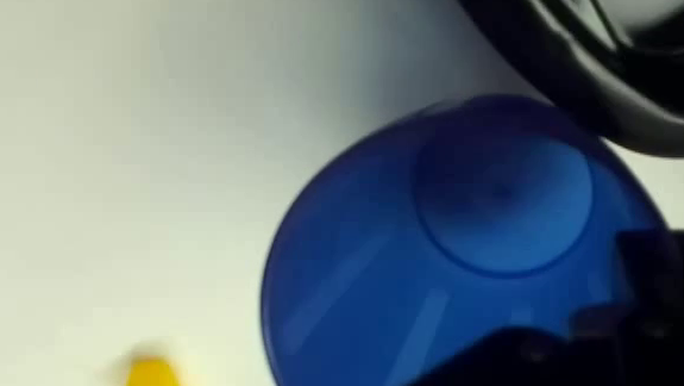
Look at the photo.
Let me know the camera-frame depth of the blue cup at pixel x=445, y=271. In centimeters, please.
Roughly 17.5 cm.
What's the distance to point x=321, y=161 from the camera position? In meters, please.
Point x=321, y=161 sits about 0.228 m away.
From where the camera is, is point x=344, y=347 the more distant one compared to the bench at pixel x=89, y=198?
Nope
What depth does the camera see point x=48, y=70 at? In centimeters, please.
About 21.5 cm.
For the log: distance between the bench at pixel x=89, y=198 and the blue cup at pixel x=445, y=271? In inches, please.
Best guess: 3.9 in.
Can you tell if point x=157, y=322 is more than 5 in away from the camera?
Yep
